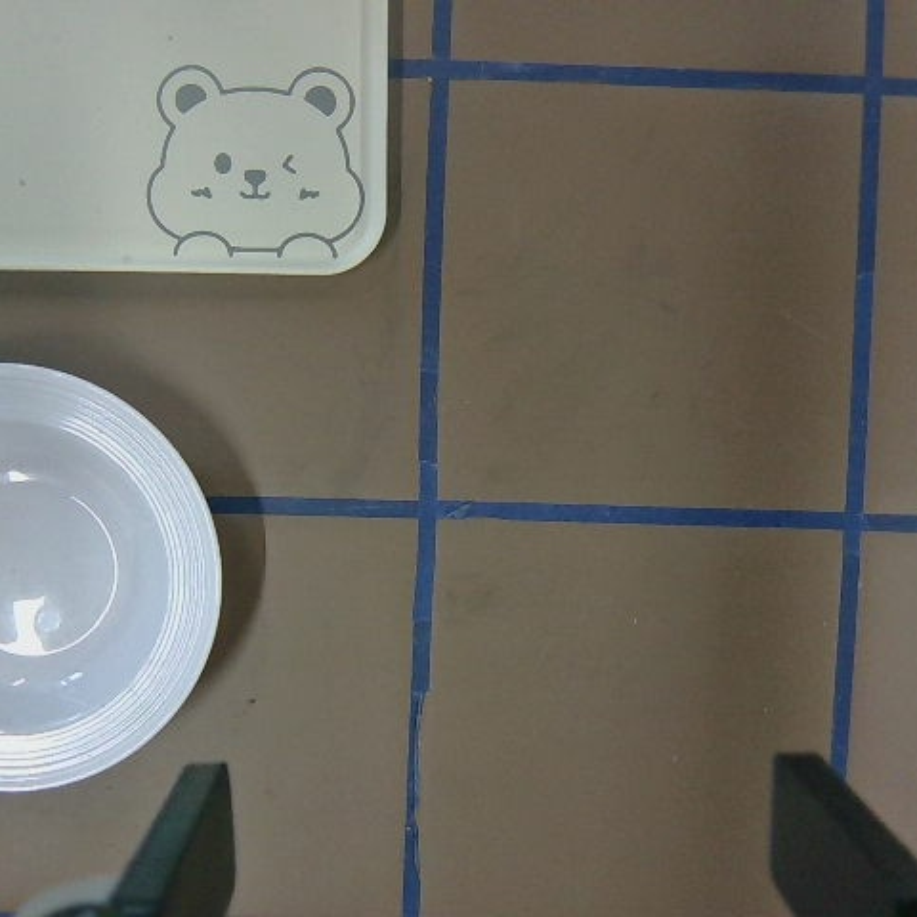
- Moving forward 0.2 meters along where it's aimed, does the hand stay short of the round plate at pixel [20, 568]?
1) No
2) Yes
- 2
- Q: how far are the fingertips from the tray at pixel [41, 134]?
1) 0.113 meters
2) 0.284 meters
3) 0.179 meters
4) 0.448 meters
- 4
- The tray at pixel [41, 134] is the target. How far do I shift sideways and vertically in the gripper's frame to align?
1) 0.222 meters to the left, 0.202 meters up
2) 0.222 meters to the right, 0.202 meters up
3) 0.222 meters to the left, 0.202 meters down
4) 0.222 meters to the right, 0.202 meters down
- 1
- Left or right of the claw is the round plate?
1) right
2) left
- 2
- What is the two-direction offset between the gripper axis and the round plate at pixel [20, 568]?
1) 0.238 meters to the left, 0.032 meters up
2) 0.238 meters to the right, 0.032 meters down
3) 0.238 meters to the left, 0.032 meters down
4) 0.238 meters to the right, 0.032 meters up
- 3
